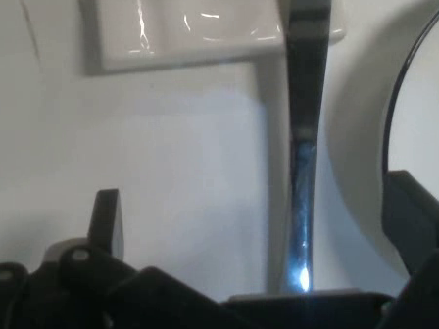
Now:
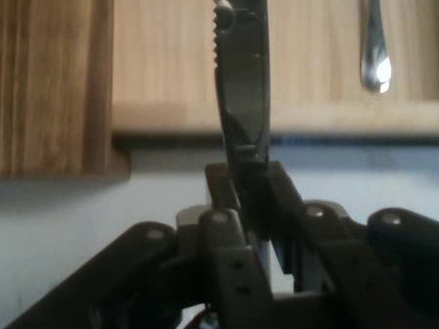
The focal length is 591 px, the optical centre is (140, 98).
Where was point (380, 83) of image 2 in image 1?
out of view
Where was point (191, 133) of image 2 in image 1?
out of view
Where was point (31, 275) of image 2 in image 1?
out of view
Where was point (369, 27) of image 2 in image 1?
out of view
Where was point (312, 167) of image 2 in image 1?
out of view
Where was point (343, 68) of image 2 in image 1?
out of view
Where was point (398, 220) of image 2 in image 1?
out of view
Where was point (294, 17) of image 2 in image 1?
out of view
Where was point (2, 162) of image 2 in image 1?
out of view
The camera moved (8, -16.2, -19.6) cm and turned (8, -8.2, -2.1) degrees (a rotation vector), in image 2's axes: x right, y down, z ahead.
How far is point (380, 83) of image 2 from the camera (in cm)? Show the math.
In image 1: out of view, so can't triangulate
Depth ≈ 45.1 cm
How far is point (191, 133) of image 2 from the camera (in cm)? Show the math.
In image 1: out of view, so can't triangulate
Depth ≈ 38.4 cm
